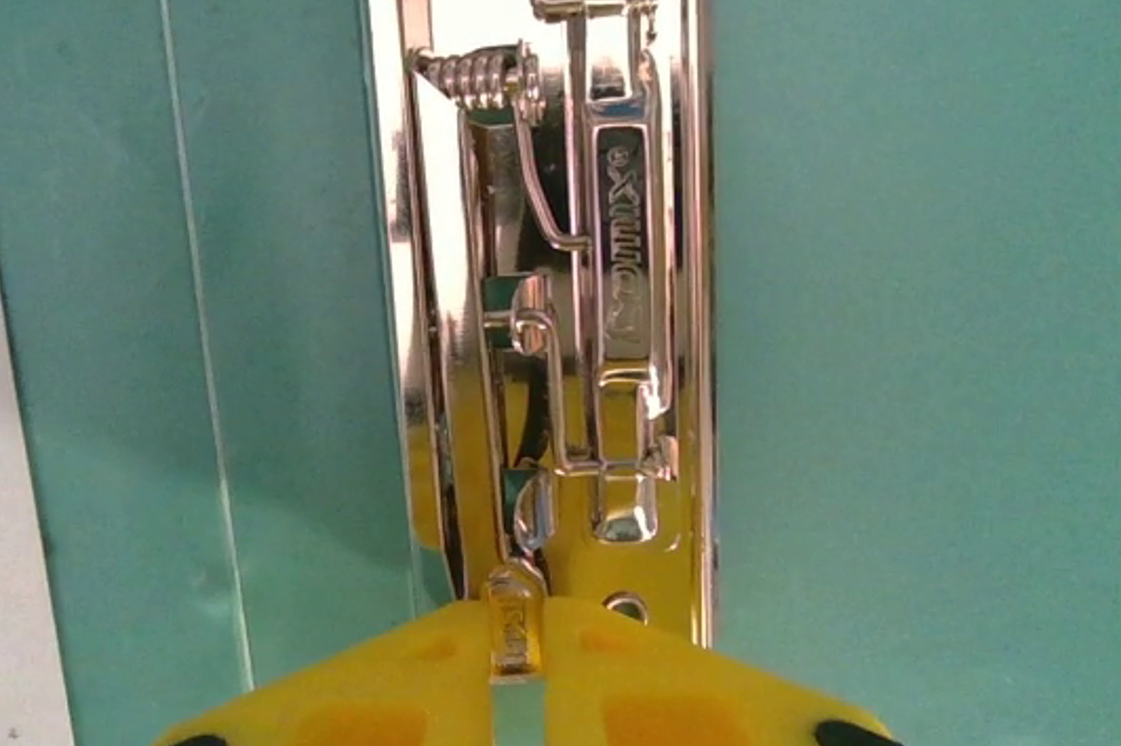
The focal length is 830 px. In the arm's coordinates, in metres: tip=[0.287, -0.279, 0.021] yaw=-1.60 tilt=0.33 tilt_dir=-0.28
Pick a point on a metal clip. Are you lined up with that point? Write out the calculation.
Metal clip: pixel (601, 251)
Going straight down, the gripper lands at: (517, 626)
Gap right in the picture ~ 0.009 m
Gap up in the picture ~ 0.044 m
Picture right, in the arm's axes = (cos(yaw), sin(yaw)) = (cos(-1.60), sin(-1.60)) = (-0.029, -1.000)
Picture up, in the arm's axes = (-sin(yaw), cos(yaw)) = (1.000, -0.029)
Move = gap right * picture right + gap up * picture up = 0.009 * (-0.029, -1.000) + 0.044 * (1.000, -0.029) = (0.044, -0.010) m
Goal = tip + move = (0.287, -0.279) + (0.044, -0.010) = (0.331, -0.289) m
Length of the move = sqrt(0.044**2 + (-0.010)**2) = 0.045 m
Lined up (within 0.02 m)? 0.045 >= 0.02, so no
